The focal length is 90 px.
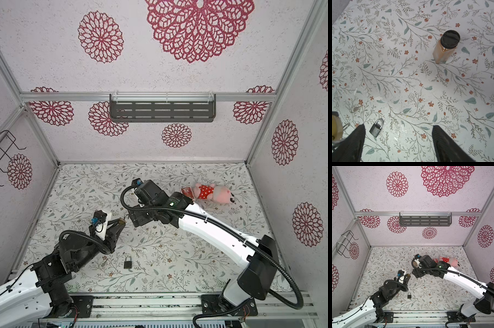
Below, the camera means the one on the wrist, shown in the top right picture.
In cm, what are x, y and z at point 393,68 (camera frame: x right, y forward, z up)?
(-7.5, 33.9, 4.4)

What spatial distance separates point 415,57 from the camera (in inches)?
13.63

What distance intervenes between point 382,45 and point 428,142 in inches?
14.46

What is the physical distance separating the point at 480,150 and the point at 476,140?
24mm

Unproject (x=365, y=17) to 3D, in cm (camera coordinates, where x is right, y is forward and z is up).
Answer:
(-22.0, 38.4, 27.6)

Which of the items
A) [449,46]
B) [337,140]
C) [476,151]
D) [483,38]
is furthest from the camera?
[483,38]

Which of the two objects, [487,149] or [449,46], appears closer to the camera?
[449,46]

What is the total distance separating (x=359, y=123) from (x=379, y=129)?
8.3cm

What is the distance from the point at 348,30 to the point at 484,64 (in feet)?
1.842

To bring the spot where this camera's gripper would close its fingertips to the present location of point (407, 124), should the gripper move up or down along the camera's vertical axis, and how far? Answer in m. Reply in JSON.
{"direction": "down", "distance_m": 0.086}

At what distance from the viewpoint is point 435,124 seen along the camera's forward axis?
305mm

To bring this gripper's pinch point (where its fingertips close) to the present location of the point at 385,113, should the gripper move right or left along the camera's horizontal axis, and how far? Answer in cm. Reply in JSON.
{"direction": "left", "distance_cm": 8.3}

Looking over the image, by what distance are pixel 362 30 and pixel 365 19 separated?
0.052 m

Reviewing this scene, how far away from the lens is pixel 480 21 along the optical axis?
36.7 centimetres

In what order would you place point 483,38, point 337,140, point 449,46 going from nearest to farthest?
point 337,140, point 449,46, point 483,38

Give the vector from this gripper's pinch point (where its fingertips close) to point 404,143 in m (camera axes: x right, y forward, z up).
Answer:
(-0.013, 0.201, -0.141)

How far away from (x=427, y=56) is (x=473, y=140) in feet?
0.921

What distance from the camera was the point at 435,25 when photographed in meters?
0.368

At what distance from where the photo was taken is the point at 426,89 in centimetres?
32.5

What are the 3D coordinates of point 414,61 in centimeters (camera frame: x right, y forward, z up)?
(0.1, 34.4, 6.9)

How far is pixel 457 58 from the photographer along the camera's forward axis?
0.344m

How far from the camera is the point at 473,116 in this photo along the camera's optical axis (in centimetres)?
31.0

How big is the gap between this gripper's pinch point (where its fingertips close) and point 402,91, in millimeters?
232

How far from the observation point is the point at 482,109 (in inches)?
12.36

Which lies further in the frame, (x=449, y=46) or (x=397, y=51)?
(x=397, y=51)

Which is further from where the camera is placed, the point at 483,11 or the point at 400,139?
the point at 483,11

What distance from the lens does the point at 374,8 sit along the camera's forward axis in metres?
0.391
